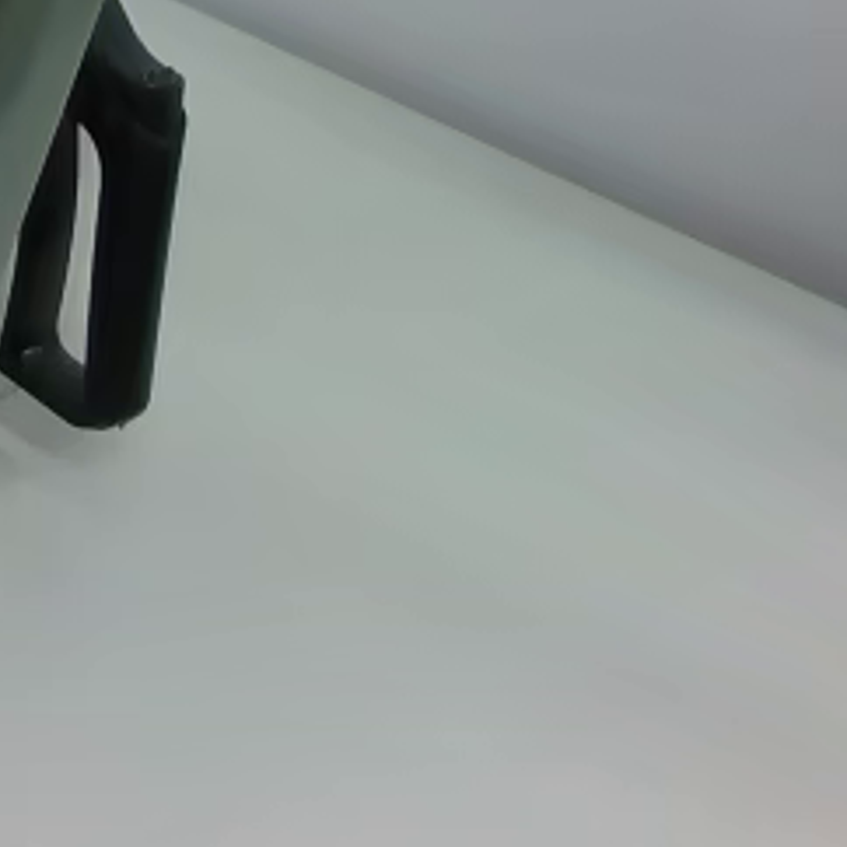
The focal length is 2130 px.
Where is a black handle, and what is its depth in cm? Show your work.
Pixel: (127, 99)
Edges: (65, 417), (139, 36)
Apparent size = sqrt((139 - 65)^2 + (417 - 36)^2) = 388 px
Real size ≈ 9.8 cm
Depth = focal length * real size / apparent size = 2130 * 9.8 / 388 = 53.8 cm
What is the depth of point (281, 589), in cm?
52.9
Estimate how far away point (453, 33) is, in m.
0.925
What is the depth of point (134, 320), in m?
0.520
